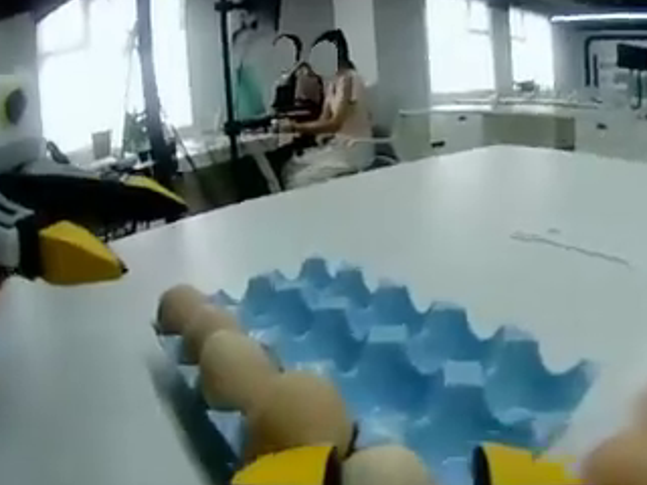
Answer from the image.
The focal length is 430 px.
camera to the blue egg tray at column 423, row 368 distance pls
The z-distance from the camera to the blue egg tray at column 423, row 368 is 7.6 inches.

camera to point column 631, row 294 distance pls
The z-distance from the camera to point column 631, row 294 is 10.3 inches.

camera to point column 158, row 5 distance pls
The z-distance from the camera to point column 158, row 5 is 152.1 inches.

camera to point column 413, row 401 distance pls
The z-distance from the camera to point column 413, row 401 is 7.2 inches.

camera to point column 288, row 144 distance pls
The z-distance from the camera to point column 288, row 144 is 95.6 inches.

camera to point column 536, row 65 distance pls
The z-distance from the camera to point column 536, row 65 is 223.0 inches.

